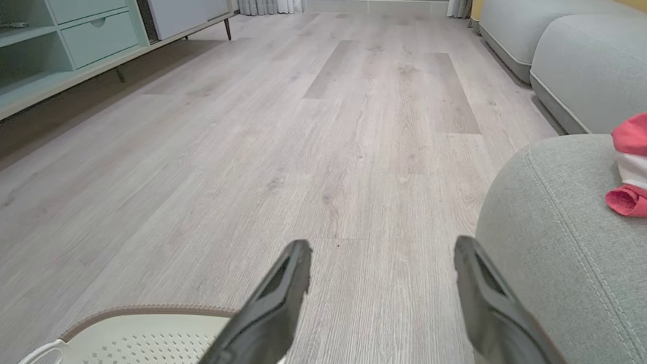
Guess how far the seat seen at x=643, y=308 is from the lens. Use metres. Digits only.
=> 0.225
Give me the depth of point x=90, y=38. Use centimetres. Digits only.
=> 151.3
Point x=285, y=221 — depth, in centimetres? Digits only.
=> 92.7
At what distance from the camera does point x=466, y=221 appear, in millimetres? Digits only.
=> 861
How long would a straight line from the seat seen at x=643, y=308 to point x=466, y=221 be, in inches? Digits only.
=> 25.5
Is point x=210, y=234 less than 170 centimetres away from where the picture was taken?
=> Yes
